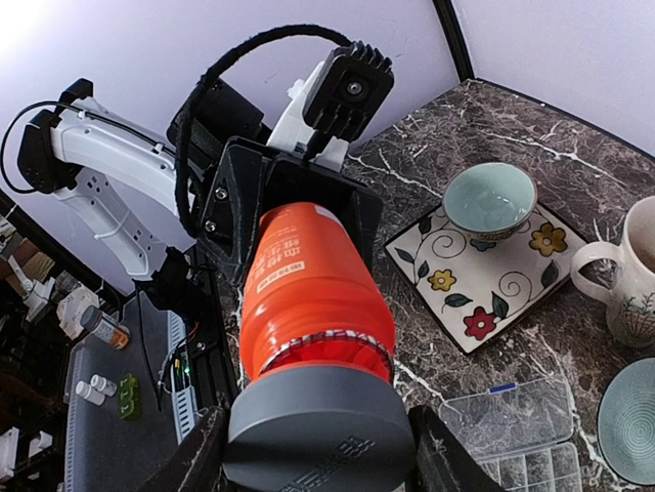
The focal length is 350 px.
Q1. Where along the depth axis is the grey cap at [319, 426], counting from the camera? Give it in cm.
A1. ~7.1 cm

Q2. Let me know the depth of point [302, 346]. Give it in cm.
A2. ~9.1 cm

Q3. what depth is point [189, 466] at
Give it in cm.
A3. ~6.2 cm

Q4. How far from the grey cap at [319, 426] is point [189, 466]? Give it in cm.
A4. ~3.0 cm

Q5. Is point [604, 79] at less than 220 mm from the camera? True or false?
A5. false

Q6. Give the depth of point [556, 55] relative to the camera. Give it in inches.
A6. ~17.7 in

